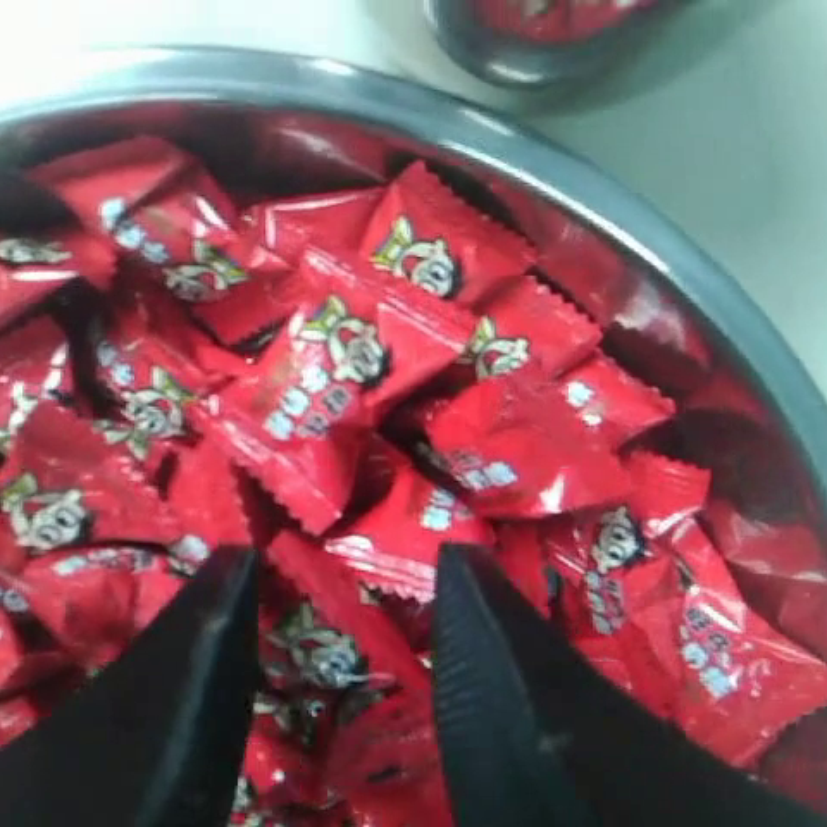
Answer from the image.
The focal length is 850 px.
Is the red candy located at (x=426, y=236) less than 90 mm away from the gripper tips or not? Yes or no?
Yes
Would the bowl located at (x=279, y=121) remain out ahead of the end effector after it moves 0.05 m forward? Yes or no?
No
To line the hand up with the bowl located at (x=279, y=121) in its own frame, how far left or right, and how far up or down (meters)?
0.010 to the left and 0.063 up
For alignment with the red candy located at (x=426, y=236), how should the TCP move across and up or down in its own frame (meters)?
0.013 to the right and 0.045 up
